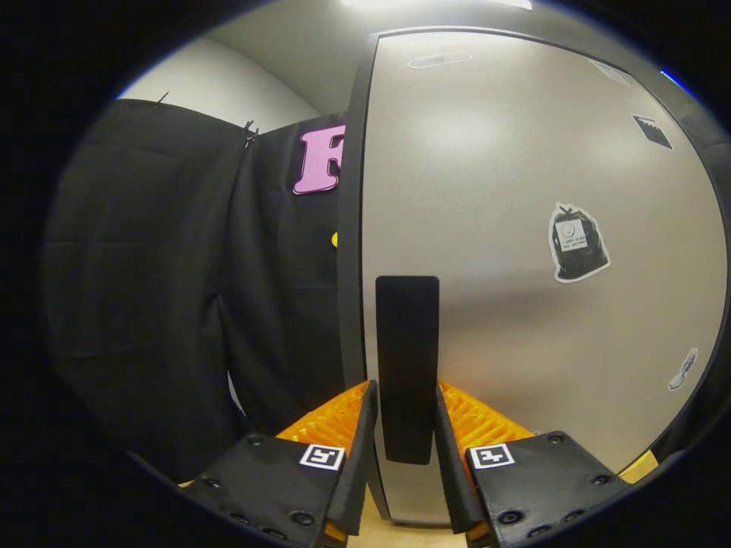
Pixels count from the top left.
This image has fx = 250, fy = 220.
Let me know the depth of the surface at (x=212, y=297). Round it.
68 centimeters.
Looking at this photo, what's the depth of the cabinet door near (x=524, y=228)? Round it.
13 centimeters.
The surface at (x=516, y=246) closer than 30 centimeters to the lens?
Yes.
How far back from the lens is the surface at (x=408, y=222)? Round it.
16 centimeters.
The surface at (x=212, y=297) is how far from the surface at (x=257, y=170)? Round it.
51 centimeters.
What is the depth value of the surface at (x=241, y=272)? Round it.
71 centimeters.
